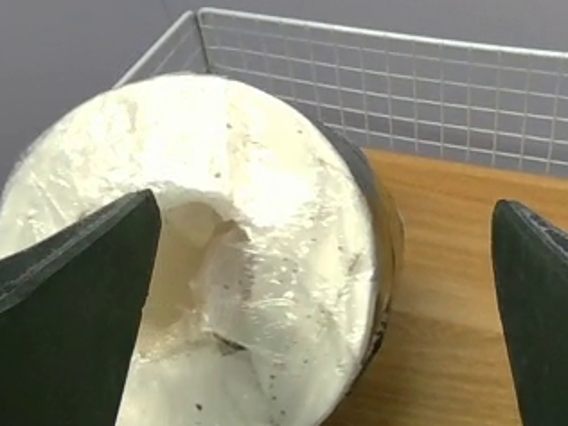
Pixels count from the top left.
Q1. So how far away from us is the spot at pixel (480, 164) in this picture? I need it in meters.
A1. 0.340 m

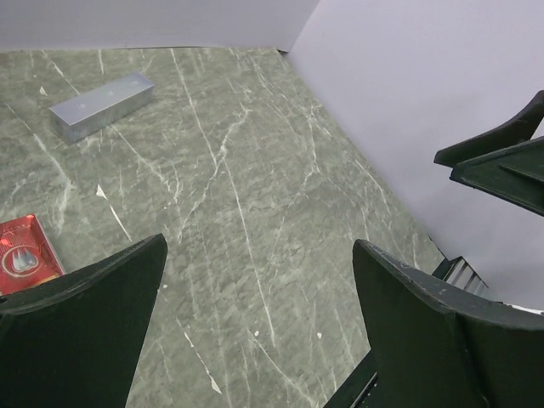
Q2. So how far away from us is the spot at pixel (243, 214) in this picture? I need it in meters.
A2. 0.564 m

